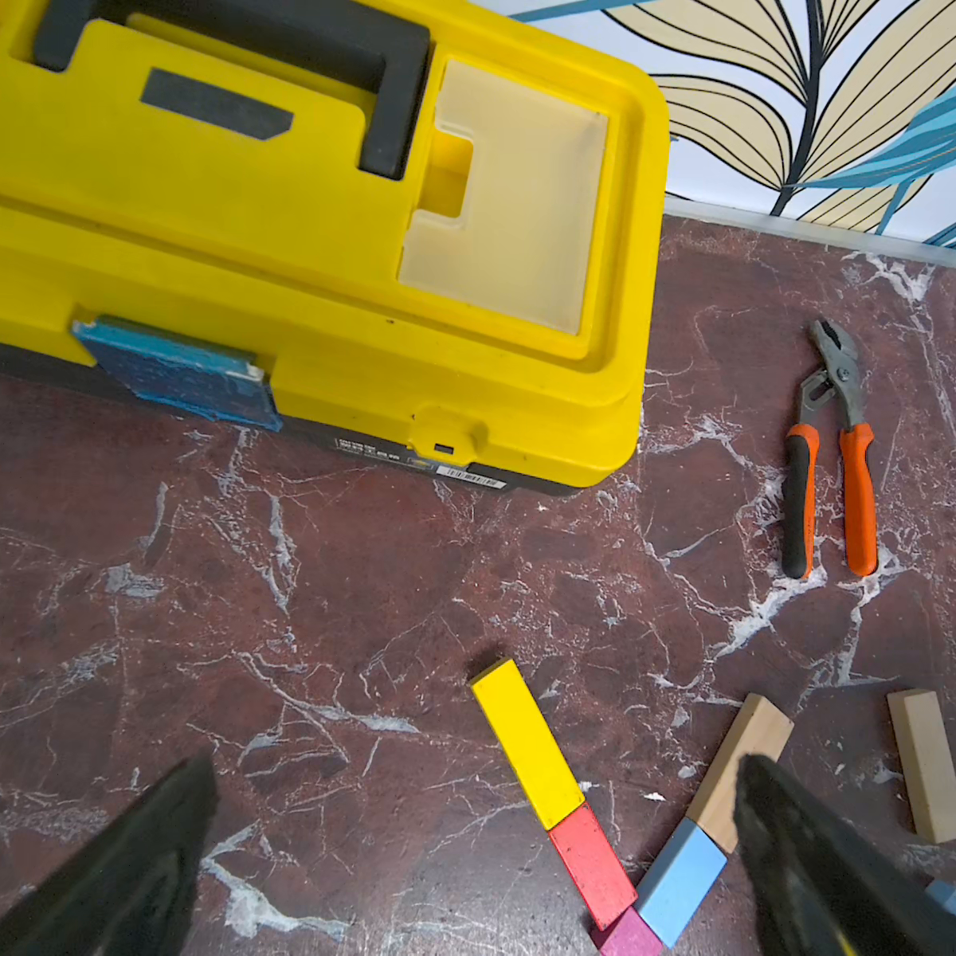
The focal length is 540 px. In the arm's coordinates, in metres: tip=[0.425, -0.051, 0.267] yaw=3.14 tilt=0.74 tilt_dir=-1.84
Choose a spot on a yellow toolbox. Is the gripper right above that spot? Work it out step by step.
Yellow toolbox: pixel (205, 206)
Where the gripper would land: (377, 663)
Gap right in the image ~ -0.075 m
Gap up in the image ~ 0.151 m
Image right, in the arm's axes = (cos(yaw), sin(yaw)) = (cos(3.14), sin(3.14)) = (-1.000, 0.002)
Image up, in the arm's axes = (-sin(yaw), cos(yaw)) = (-0.002, -1.000)
Move = gap right * image right + gap up * image up = -0.075 * (-1.000, 0.002) + 0.151 * (-0.002, -1.000) = (0.075, -0.151) m
New position = tip + move = (0.425, -0.051) + (0.075, -0.151) = (0.500, -0.202) m
Distance to move = sqrt(0.075**2 + (-0.151)**2) = 0.169 m
Lined up (within 0.02 m)? 0.169 >= 0.02, so no
